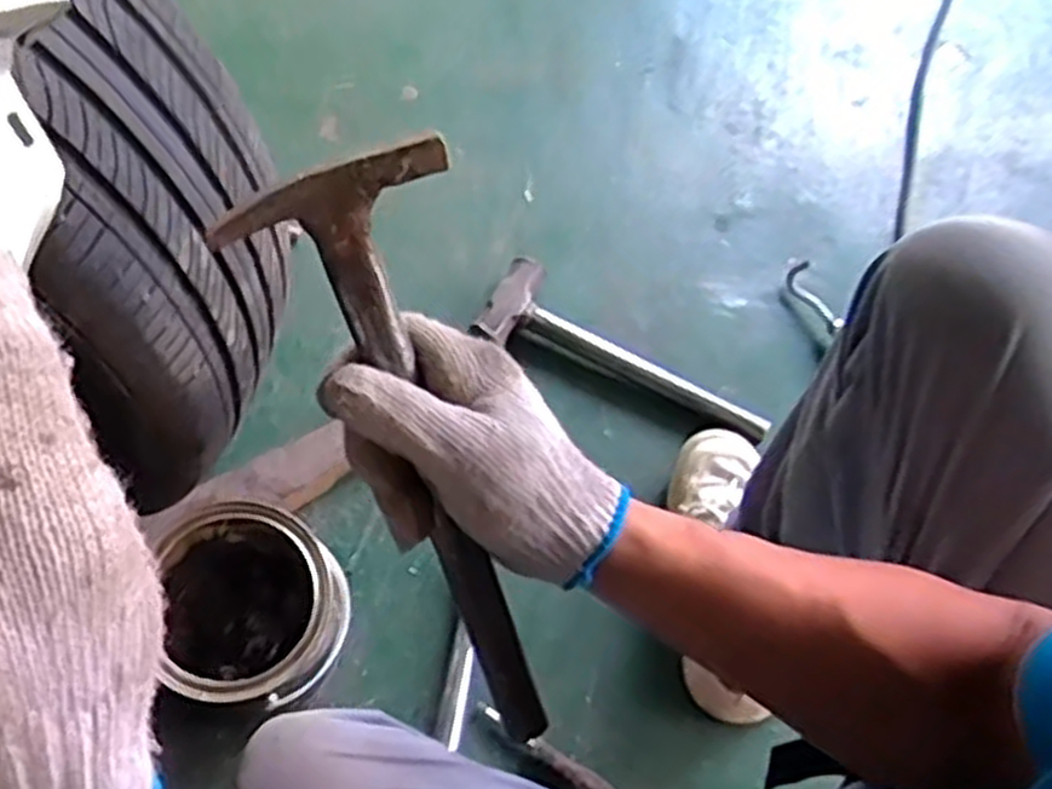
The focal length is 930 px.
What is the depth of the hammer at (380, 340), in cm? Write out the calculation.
Edge pixels: (414, 139), (518, 742)
Actual size parallel to the image plane ≈ 27.1 cm
Size in pixels = sqrt((518 - 414)^2 + (742 - 139)^2) = 612 px
Depth = focal length * actual size / size in pixels = 930 * 27.1 / 612 = 41.2 cm
